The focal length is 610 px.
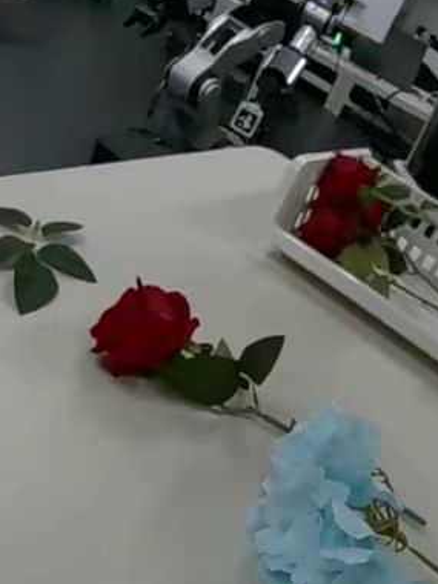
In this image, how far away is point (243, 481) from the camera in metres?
0.43

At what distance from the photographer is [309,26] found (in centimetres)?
216.1

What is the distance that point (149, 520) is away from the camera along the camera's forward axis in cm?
37.3

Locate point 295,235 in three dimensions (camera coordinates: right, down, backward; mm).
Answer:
(104, -74, -821)

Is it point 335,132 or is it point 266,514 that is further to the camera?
point 335,132

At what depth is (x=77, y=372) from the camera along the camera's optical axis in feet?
1.52

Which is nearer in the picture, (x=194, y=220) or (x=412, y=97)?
(x=194, y=220)

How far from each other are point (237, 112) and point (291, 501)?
1.86 metres

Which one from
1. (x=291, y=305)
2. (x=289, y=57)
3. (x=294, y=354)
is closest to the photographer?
(x=294, y=354)

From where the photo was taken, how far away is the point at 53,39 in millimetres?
4118

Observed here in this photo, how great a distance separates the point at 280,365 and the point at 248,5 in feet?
6.62

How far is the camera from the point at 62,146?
282.6 cm

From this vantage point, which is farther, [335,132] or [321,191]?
[335,132]

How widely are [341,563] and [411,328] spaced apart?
41.2 cm

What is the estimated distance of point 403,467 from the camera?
519mm

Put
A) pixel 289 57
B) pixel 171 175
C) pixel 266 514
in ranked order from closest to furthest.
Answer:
pixel 266 514 < pixel 171 175 < pixel 289 57

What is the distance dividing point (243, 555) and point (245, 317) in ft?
0.95

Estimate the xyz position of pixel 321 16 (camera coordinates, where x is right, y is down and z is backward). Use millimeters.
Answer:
(351, -929, -2126)

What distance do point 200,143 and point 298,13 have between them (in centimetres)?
57.2

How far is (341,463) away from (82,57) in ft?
13.48

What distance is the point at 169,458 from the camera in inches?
16.69

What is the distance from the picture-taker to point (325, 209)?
79.8 centimetres

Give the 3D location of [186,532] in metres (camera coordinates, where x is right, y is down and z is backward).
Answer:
(-0.021, 0.155, -0.375)
